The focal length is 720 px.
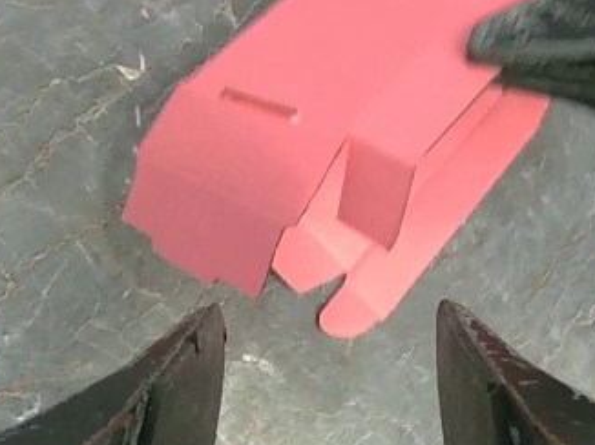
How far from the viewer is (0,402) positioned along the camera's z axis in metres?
0.231

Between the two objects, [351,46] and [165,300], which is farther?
[165,300]

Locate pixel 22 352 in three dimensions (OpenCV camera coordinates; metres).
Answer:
(-0.089, 0.043, 0.237)

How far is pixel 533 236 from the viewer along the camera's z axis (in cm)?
32.5

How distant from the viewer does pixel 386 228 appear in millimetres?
194

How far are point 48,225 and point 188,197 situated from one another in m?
0.066

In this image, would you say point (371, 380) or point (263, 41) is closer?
point (263, 41)

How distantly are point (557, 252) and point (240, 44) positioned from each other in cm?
18.3

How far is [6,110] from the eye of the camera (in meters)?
0.254

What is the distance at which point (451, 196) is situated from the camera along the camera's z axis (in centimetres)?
30.1

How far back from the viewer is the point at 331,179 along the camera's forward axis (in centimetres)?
20.4

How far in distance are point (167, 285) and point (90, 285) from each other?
2.6cm

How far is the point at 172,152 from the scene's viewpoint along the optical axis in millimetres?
218

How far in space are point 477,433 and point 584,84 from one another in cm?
12.0

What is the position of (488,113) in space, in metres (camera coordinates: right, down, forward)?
(0.083, -0.047, 0.306)

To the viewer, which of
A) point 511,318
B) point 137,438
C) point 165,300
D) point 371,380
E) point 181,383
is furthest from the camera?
point 511,318

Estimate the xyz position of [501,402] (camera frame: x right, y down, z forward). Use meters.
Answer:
(0.027, 0.024, 0.093)

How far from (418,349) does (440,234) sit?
4.9 centimetres

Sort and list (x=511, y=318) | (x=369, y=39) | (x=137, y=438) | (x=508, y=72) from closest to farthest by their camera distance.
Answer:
(x=137, y=438) → (x=508, y=72) → (x=369, y=39) → (x=511, y=318)

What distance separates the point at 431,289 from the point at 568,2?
0.138 metres

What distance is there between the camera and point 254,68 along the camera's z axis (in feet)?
0.735

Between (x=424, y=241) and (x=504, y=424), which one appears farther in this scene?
(x=424, y=241)

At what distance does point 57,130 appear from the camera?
259 mm
